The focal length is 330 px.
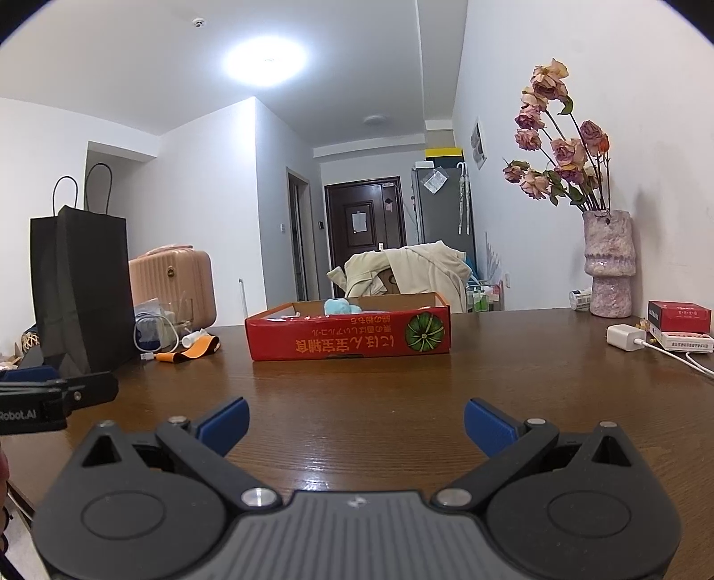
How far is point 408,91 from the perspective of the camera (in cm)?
289.2

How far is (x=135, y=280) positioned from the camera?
757 millimetres

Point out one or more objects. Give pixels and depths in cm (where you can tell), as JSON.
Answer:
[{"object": "light blue fluffy toy", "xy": [338, 306]}, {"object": "black paper bag", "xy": [78, 286], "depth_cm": 43.0}, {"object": "red cardboard box", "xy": [348, 335], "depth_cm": 49.7}, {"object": "charger", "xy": [625, 338], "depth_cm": 37.0}]

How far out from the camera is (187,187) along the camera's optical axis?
116.97 inches

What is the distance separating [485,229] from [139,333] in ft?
8.231

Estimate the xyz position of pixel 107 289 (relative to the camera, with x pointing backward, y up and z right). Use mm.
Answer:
(-539, 67, -520)

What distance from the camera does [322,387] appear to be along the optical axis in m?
0.397

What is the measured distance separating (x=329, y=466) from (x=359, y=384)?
0.173 meters

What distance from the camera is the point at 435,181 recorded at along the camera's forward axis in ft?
9.798

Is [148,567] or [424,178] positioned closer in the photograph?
[148,567]

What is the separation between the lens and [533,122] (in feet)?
1.805

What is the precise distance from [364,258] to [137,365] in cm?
102.3

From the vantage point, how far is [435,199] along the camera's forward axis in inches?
119.41

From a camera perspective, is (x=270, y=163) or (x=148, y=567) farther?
(x=270, y=163)

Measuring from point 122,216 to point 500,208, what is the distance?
408.1 centimetres

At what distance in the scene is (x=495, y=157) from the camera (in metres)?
1.768

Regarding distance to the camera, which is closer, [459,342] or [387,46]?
[459,342]

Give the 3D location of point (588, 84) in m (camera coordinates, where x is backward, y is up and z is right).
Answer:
(-0.541, 0.626, 0.606)
